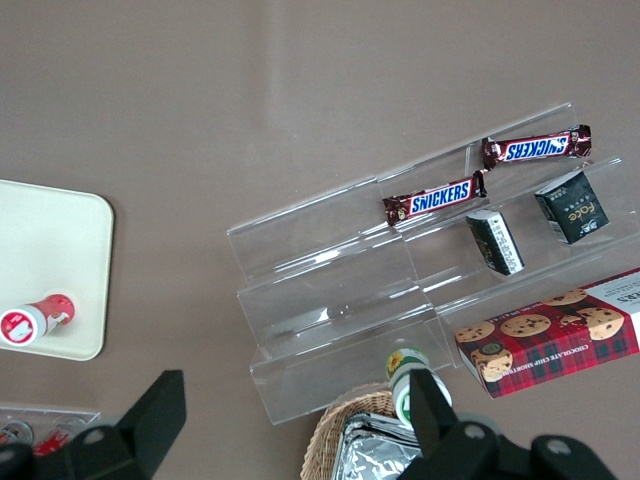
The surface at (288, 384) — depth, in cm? 50.6 cm
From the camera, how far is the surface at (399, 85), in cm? 56.1 cm
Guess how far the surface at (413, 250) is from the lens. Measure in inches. 23.3 in
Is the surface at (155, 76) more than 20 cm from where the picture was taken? Yes
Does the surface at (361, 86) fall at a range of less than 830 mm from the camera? Yes
